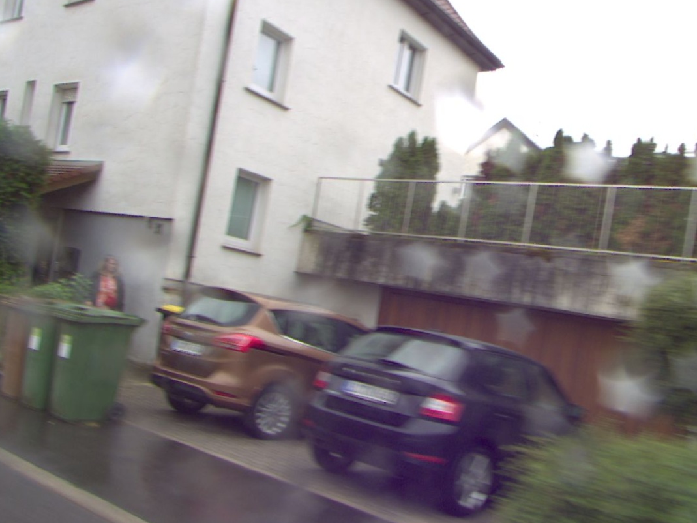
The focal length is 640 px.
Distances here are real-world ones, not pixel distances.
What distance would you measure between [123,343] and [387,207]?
662 cm

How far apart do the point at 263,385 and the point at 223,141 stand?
5.44 metres

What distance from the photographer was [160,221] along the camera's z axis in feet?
36.5

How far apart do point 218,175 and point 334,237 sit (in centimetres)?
224

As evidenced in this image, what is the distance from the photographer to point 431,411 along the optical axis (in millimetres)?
4865

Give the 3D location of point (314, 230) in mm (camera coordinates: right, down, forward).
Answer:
(-610, -551, 12649)

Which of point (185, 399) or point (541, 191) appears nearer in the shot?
point (185, 399)

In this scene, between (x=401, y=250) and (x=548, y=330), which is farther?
(x=401, y=250)

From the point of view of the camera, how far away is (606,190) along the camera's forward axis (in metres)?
9.64

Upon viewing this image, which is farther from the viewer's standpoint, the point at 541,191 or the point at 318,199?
the point at 318,199

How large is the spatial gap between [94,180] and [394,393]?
9.11 metres

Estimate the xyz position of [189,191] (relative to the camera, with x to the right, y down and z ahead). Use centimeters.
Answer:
(-248, -105, 1100)

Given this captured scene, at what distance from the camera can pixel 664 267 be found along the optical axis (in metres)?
7.99

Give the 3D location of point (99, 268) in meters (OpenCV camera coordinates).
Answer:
(-3.76, 0.14, 10.72)

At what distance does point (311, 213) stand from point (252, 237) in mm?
1300

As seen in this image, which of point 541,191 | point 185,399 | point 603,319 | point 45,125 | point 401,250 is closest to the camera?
point 185,399

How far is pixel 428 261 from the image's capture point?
10609mm

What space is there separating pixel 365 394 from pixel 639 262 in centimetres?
496

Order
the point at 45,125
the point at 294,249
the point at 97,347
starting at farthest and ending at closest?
the point at 45,125
the point at 294,249
the point at 97,347

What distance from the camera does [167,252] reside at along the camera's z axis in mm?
10891

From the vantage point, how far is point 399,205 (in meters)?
12.3

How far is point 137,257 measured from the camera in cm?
1143

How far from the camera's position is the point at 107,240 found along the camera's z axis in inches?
478
